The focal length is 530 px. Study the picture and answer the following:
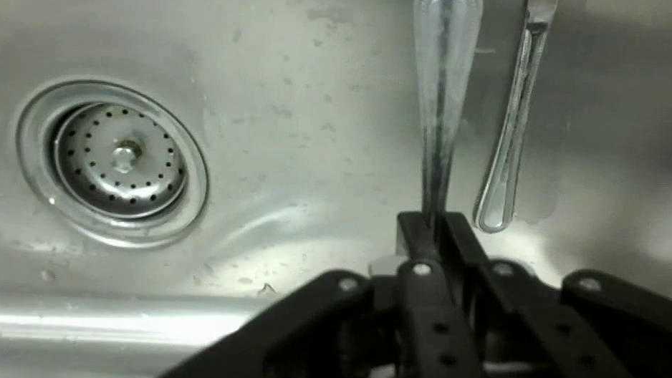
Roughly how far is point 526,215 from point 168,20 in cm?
22.8

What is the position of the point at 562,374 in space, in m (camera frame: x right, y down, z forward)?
(0.037, 0.030, 0.086)

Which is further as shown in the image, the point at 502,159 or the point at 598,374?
the point at 502,159

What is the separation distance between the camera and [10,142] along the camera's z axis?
31.1cm

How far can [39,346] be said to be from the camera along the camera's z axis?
34.3 centimetres

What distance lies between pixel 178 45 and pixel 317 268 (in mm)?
164

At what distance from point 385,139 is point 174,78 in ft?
0.39

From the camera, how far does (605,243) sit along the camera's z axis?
1.057ft

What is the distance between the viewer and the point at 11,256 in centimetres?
35.6

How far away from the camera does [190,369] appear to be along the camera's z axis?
0.304ft

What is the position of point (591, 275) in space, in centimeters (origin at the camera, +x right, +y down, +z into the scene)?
(5.9, 2.0, 12.2)

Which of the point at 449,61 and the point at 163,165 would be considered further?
the point at 163,165

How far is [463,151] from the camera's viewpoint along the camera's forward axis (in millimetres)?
293

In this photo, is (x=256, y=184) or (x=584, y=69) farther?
(x=256, y=184)

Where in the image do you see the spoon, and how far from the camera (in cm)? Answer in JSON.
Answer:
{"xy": [445, 52], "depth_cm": 14.6}

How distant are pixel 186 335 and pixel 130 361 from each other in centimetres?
3.9

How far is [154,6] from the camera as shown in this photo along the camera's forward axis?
260mm

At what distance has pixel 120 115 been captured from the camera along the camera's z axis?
309mm
